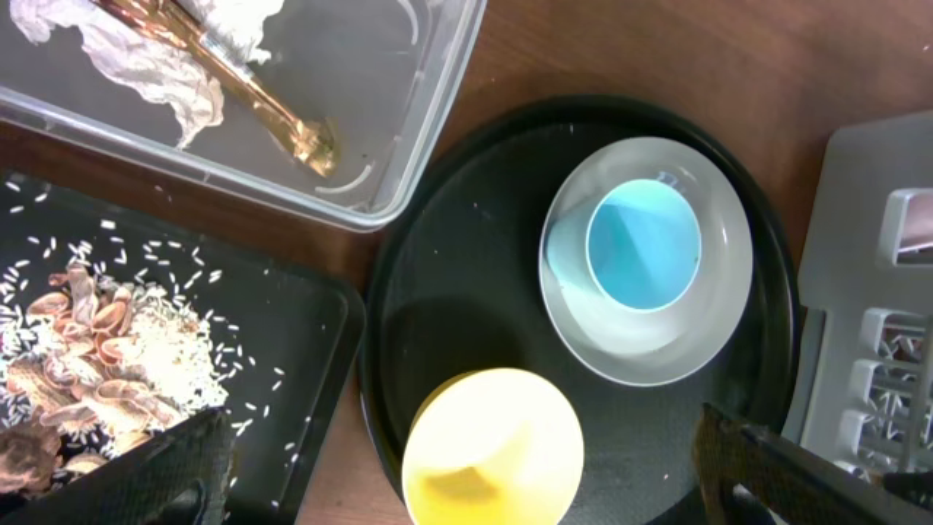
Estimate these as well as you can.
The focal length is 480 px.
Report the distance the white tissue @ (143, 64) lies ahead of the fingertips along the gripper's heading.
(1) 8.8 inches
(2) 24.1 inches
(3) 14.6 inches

(1) 8.8 inches

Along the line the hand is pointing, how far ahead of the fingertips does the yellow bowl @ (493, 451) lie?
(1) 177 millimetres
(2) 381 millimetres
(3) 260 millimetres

(1) 177 millimetres

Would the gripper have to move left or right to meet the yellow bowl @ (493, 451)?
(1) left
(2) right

(2) right

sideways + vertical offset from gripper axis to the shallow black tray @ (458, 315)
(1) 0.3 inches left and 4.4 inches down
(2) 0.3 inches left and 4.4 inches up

(1) 0.3 inches left and 4.4 inches down

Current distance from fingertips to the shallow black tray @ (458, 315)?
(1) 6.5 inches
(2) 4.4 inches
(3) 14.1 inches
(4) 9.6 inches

(4) 9.6 inches

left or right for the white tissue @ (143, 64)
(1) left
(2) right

(1) left

